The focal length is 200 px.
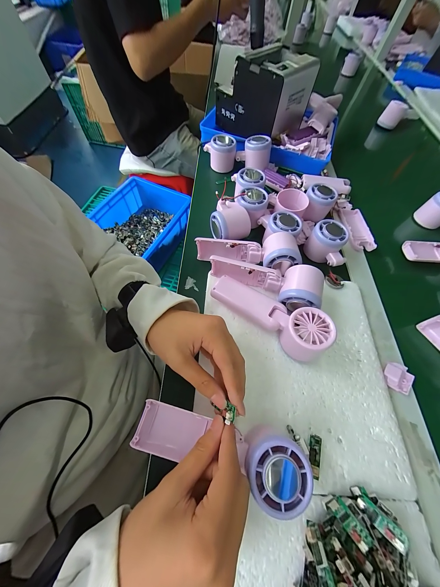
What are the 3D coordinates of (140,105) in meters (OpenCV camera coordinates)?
(-0.253, -0.597, 0.639)

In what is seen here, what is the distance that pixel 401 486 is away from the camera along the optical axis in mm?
217

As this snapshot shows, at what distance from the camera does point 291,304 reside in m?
0.277

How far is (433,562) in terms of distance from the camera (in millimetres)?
193

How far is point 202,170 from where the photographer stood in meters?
0.458

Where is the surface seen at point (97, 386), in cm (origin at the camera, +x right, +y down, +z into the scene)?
(-18.1, 13.8, 29.8)

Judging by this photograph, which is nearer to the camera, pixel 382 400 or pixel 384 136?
pixel 382 400

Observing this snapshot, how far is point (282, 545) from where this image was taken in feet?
0.633

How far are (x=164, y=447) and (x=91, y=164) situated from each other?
210.6cm

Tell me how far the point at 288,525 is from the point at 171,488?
0.137 meters

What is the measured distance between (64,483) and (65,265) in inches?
11.50

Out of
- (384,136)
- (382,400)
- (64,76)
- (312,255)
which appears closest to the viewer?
(382,400)

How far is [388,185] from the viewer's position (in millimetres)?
1329

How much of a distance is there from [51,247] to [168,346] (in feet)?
0.559

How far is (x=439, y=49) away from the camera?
74.2cm

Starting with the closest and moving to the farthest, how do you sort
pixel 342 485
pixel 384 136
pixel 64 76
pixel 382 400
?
1. pixel 342 485
2. pixel 382 400
3. pixel 384 136
4. pixel 64 76

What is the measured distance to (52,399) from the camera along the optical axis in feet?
0.815

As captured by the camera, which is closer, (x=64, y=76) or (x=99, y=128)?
(x=64, y=76)

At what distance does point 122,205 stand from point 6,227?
0.658 meters

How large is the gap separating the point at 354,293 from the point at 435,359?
0.530ft

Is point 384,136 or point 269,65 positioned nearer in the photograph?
point 269,65

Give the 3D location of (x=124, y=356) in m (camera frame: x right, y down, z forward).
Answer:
(-0.171, 0.114, 0.361)

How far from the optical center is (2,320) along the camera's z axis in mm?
185
